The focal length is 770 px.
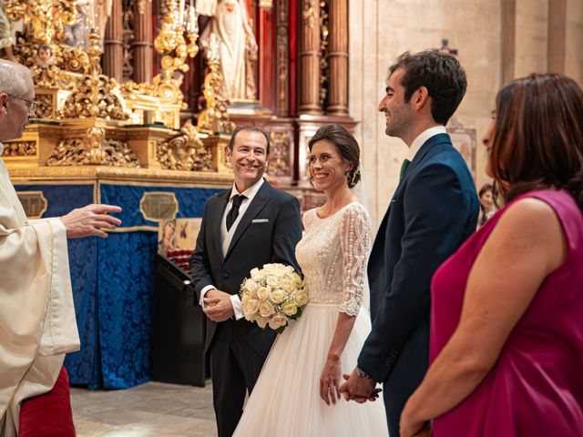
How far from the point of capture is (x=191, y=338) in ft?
21.0

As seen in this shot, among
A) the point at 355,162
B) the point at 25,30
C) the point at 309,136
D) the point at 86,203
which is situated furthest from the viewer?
the point at 309,136

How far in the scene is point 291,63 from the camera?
11.8m

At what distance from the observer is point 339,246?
3311mm

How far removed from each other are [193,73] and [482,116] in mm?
4577

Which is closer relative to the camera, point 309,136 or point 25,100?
point 25,100

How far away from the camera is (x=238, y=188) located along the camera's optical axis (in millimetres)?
4004

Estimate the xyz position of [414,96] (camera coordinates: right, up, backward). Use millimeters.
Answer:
(391, 391, -2465)

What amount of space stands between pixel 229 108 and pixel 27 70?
7853 mm

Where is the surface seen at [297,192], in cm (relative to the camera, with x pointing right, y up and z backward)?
(8, 37, -1109)

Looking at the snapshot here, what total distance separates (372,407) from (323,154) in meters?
1.12

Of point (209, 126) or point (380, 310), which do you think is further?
point (209, 126)

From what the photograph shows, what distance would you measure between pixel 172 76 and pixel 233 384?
7269 mm

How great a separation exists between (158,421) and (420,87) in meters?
3.60

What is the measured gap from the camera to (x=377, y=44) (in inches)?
468

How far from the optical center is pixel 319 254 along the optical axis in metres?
3.32

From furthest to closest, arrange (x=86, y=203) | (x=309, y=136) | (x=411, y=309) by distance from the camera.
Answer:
(x=309, y=136) > (x=86, y=203) > (x=411, y=309)

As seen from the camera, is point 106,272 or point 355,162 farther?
point 106,272

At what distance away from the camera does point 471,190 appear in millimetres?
2312

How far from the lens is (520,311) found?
159 cm

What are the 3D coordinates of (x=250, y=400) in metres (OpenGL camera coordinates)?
(-0.18, -0.80, -3.39)

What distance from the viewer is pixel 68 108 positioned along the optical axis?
6406mm

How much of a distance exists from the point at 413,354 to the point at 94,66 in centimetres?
515
